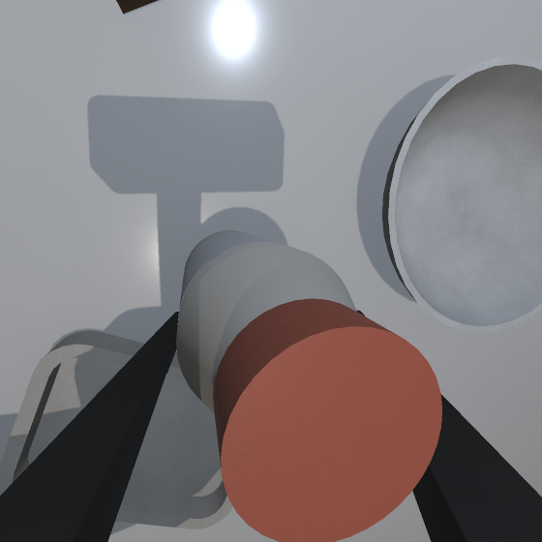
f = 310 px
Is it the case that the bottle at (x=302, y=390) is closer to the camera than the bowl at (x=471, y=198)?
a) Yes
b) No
a)
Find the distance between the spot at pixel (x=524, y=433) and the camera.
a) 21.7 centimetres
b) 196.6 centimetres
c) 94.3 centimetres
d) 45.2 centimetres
a)
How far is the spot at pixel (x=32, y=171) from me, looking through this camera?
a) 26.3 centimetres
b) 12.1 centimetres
b)
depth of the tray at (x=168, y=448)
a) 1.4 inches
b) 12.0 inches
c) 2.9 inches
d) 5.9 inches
d)
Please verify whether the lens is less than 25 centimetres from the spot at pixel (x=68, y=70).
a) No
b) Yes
b)
